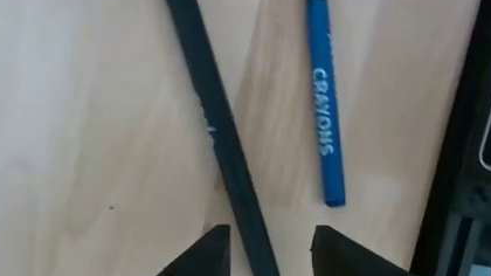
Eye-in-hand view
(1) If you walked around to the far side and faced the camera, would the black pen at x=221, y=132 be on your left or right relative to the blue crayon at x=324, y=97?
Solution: right
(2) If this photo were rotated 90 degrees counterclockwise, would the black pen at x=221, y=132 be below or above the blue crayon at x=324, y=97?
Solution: below
